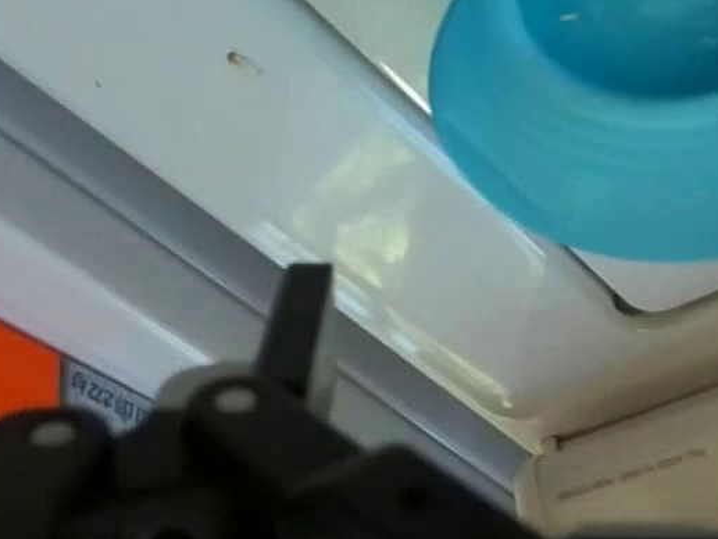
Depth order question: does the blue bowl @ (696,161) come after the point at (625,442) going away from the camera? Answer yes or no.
No
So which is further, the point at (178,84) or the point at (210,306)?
The point at (210,306)
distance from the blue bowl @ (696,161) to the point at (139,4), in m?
0.166 m
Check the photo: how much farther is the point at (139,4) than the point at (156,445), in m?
0.169 m
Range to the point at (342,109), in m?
0.307 m
